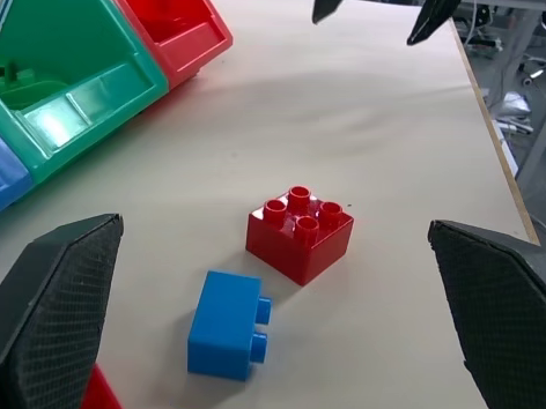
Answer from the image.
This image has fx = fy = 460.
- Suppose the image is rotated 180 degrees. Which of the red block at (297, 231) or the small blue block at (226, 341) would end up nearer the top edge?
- the small blue block
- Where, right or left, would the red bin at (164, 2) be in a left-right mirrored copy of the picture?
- right
